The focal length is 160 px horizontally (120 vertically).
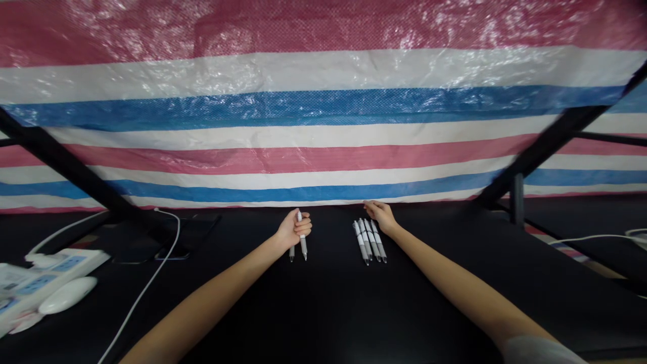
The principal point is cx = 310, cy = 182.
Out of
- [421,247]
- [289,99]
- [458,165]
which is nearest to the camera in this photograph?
[289,99]

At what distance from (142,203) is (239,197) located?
1.139 ft

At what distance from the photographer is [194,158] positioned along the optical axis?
1.106ft

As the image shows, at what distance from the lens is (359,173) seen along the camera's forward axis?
37.7 cm

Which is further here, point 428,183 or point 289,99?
point 428,183

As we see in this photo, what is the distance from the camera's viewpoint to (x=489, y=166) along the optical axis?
1.421ft

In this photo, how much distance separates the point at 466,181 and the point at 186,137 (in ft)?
2.378

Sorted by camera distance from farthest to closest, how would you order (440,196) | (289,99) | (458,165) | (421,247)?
(440,196) > (458,165) > (421,247) > (289,99)

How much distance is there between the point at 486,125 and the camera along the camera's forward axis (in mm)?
322

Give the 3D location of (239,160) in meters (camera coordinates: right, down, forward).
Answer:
(-0.153, -0.064, 0.343)

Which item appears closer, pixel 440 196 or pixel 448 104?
pixel 448 104

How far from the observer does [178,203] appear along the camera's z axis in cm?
48.1

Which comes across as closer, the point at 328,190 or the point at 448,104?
the point at 448,104

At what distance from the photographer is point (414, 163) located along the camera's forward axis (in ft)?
1.219

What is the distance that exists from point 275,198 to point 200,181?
18.2 centimetres

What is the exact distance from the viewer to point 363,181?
395 millimetres

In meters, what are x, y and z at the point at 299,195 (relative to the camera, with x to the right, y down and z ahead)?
(-0.030, 0.045, 0.421)

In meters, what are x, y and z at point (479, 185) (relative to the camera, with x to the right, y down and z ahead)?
(0.515, 0.012, 0.486)

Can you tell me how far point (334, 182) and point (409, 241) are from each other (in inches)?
9.19

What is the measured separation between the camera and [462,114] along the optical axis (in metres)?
0.288

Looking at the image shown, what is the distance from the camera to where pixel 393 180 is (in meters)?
0.401

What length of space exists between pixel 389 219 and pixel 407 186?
0.129 m

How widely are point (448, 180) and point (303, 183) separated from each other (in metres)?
0.397
